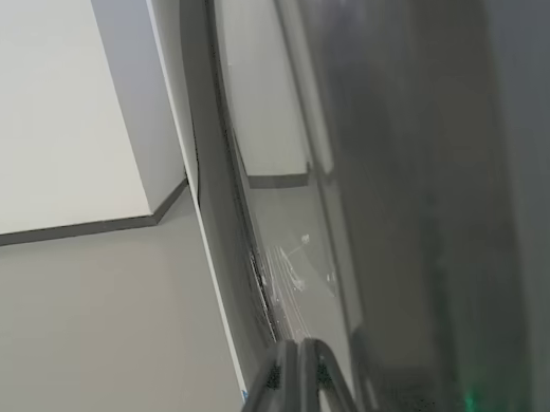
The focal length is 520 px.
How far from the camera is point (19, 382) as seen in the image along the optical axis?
89.8cm

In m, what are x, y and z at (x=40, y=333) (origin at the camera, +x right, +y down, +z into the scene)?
(-0.492, 0.268, 1.061)

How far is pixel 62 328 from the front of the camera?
42.26 inches

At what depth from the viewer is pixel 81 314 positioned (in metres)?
1.12

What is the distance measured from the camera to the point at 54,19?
141.9 centimetres

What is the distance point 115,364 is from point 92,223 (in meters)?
0.79

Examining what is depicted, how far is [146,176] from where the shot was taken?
160.3 centimetres

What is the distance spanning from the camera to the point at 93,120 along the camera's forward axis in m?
1.51

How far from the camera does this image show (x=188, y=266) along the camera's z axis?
1.29 m

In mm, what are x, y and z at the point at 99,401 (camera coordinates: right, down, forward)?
(-287, 322, 813)

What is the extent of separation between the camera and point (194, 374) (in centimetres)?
84.7

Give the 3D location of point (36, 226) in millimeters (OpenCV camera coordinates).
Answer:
(-746, 66, 1620)

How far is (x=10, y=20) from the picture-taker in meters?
1.42
